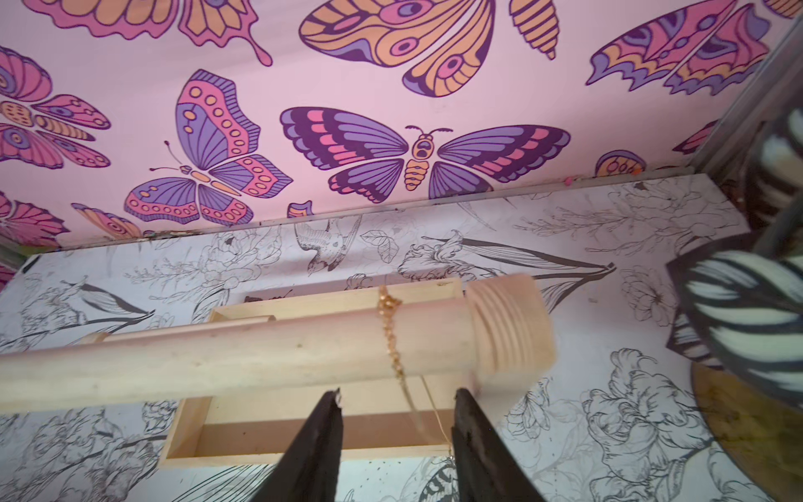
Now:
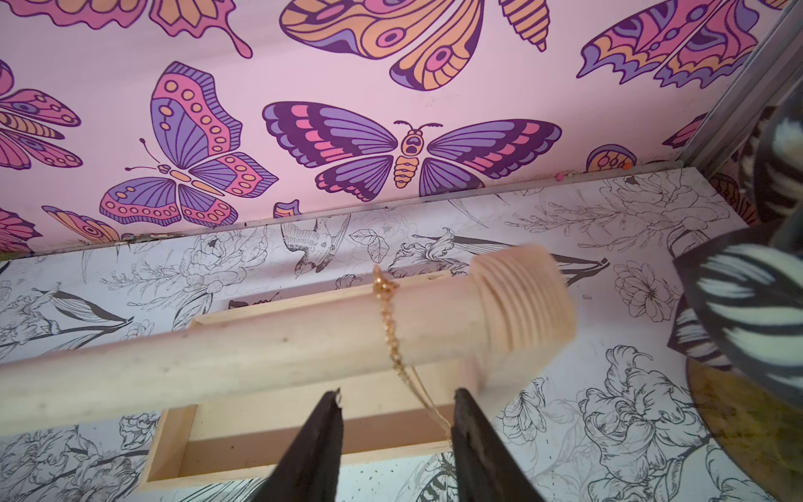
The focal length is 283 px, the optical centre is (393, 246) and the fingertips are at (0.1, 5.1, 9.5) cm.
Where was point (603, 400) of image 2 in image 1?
[606, 401]
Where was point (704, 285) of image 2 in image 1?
[693, 287]
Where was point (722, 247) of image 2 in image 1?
[710, 253]
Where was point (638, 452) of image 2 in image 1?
[640, 452]
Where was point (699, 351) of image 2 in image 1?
[695, 352]
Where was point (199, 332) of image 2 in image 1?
[225, 333]
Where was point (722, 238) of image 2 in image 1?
[711, 244]
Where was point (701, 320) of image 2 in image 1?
[690, 320]
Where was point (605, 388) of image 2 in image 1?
[609, 390]
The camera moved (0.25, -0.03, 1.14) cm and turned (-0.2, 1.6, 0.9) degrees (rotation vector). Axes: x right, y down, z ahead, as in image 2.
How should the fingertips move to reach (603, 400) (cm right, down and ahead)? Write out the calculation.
Match in image 1: (606, 401)
Lens distortion: small
Without the rotation = (606, 401) rotated by (0.2, -1.6, -0.9) degrees = (596, 393)
Parallax in x = 596 - 603 = -7 px, too small to triangulate
Depth ~ 25.4 cm
Right of the camera ~ 18.9 cm
Down from the camera ~ 13.0 cm
Offset = (right, down, depth) - fingertips = (18.9, 13.0, 25.4) - (0.1, 5.1, 9.5) = (18.8, 7.9, 15.9) cm
Between the fingers? no
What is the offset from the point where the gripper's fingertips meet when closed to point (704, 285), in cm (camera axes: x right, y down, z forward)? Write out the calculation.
Match in image 1: (693, 287)
Lens distortion: small
Without the rotation = (693, 287) rotated by (0.2, -1.6, -0.9) degrees = (677, 280)
Parallax in x = 677 - 704 = -27 px
Pixels from centre = 677 - 393 = 284 px
Depth = (focal length * move right - pixels from centre * move ahead) / parallax = (283 * 0.25 - 284 * 1.14) / (-27) = (70.75 - 323.76) / (-27) = -253.01 / (-27) = 9.4 cm
Right of the camera = (x - centre x) * depth / focal length = (704 - 393) * 9.4 / 283 = 10.3 cm
Down from the camera = (y - centre y) * depth / focal length = (285 - 246) * 9.4 / 283 = 1.3 cm
Offset = (right, down, depth) - fingertips = (10.3, 1.3, 9.4) - (0.1, 5.1, 9.5) = (10.2, -3.8, -0.1) cm
Between the fingers? no
